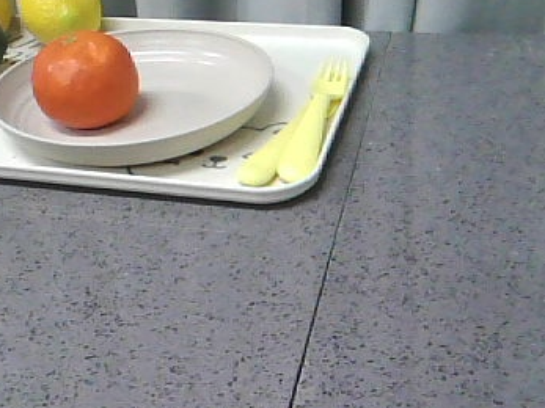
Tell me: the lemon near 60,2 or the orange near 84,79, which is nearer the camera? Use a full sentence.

Between the lemon near 60,2 and the orange near 84,79, the one closer to the camera is the orange.

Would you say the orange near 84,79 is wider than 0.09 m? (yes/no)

no

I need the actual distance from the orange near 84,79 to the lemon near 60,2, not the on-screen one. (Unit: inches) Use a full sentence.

The Euclidean distance from the orange near 84,79 to the lemon near 60,2 measures 6.3 in.

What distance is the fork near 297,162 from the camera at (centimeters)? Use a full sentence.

The camera is separated from the fork near 297,162 by 47.3 cm.

